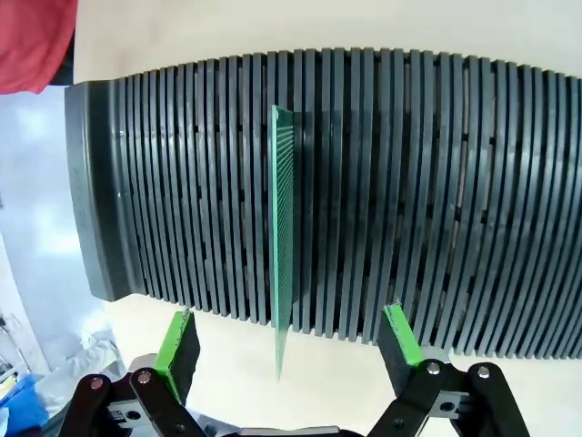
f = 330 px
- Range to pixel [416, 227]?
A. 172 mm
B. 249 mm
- A
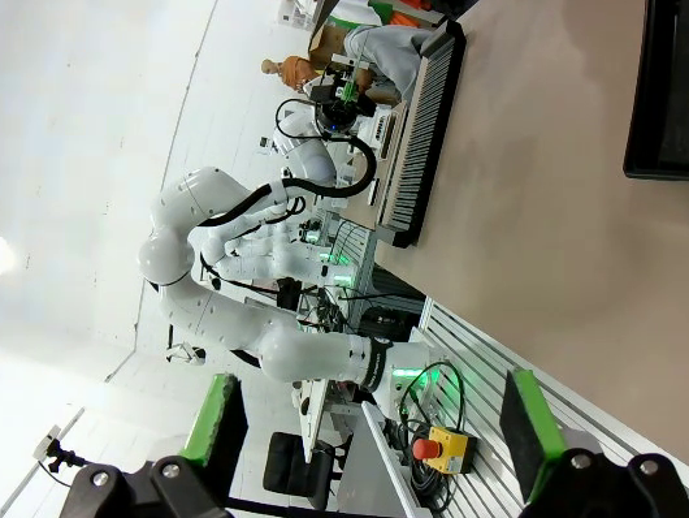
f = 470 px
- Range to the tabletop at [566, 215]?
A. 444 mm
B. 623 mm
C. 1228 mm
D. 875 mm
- A
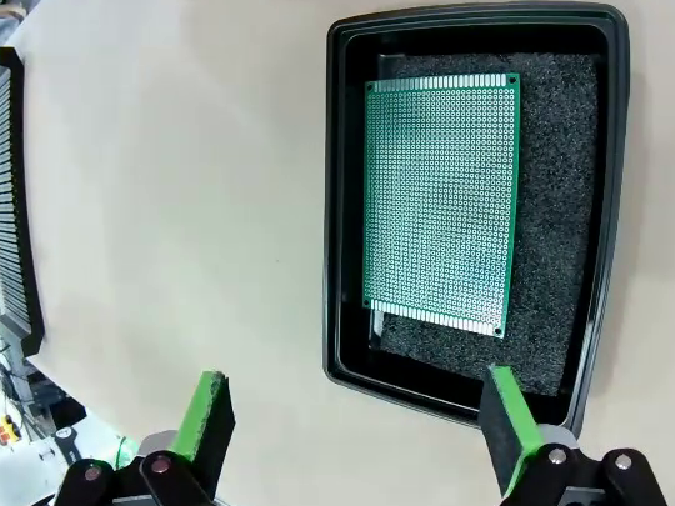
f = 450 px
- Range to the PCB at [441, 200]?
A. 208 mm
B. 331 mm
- A
